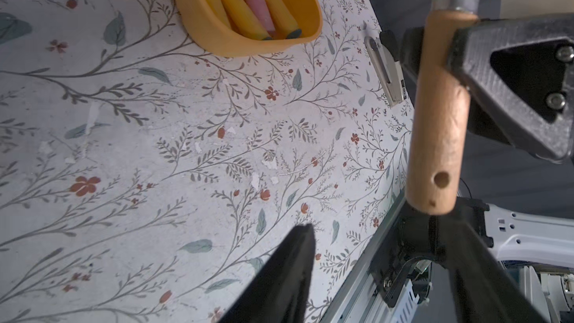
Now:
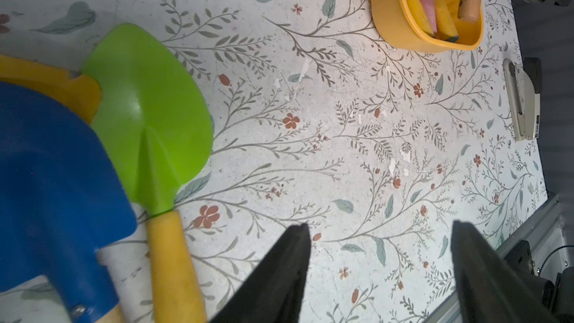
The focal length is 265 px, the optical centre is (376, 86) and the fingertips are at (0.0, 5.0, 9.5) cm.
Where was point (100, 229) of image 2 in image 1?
out of view
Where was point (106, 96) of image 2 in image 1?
out of view
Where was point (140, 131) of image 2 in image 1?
out of view
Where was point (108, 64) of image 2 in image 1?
out of view
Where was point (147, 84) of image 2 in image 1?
out of view
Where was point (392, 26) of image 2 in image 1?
[211, 36]
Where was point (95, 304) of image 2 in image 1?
out of view
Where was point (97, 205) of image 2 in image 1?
out of view
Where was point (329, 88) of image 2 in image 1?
[140, 128]
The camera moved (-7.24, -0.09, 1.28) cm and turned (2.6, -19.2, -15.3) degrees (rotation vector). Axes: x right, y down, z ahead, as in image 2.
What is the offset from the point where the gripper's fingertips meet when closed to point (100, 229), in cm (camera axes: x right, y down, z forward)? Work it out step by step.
Match in image 1: out of view, so can't triangulate
Estimated depth: about 14.6 cm
Right of the camera: about -15.3 cm
Down from the camera: about 7.4 cm
Offset = (right, down, depth) - fingertips = (-15.3, 7.4, 14.6) - (0.0, 5.0, 9.5) = (-15.3, 2.4, 5.1) cm
If I closed now, would that point be between the fingertips? no
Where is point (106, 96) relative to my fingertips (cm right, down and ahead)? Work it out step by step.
Match in image 1: out of view, so can't triangulate
Estimated depth: about 15.5 cm
Right of the camera = (x - centre x) * depth / focal length = (106 - 376) * 15.5 / 265 = -15.8 cm
Down from the camera = (y - centre y) * depth / focal length = (96 - 86) * 15.5 / 265 = 0.6 cm
Offset = (right, down, depth) - fingertips = (-15.8, 0.6, 15.5) - (0.0, 5.0, 9.5) = (-15.8, -4.4, 6.0) cm
If I closed now, would that point be between the fingertips? no
